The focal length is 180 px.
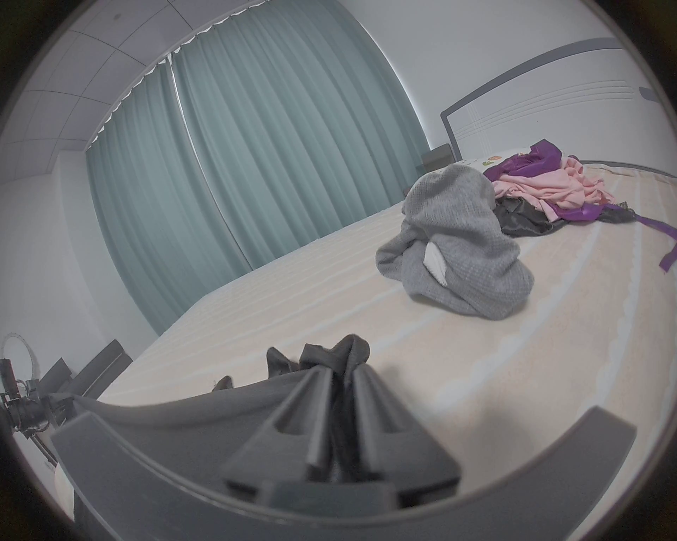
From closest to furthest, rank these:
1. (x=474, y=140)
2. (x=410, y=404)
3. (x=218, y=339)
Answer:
(x=410, y=404) → (x=218, y=339) → (x=474, y=140)

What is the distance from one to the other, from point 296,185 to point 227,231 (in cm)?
64.9

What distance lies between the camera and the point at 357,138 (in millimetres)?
1161

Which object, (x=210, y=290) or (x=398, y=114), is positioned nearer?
(x=398, y=114)

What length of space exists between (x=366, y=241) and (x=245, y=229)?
1.136 m

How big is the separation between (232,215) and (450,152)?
1634mm

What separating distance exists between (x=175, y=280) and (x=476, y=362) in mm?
2062

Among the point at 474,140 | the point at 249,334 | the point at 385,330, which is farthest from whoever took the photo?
the point at 474,140

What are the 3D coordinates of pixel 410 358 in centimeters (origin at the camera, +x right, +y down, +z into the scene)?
(6.0, 7.2, 13.5)

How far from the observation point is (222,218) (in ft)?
4.107

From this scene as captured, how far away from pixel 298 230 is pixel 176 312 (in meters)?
1.560

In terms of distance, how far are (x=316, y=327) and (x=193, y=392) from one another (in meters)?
0.213

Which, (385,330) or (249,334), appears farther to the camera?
(249,334)

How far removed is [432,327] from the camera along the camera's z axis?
0.503ft

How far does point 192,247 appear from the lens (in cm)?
129.3

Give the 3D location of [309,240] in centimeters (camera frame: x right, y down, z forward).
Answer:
(-21.6, -23.2, 137.0)

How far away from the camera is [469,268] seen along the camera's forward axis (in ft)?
0.421

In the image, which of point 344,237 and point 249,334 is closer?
point 249,334

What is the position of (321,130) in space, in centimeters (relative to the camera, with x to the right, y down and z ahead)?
(-12.1, -101.0, 111.9)

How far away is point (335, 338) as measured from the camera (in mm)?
199

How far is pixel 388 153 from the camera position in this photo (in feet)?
4.077

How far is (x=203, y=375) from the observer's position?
225 millimetres

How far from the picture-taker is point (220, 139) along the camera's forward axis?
3.451 feet
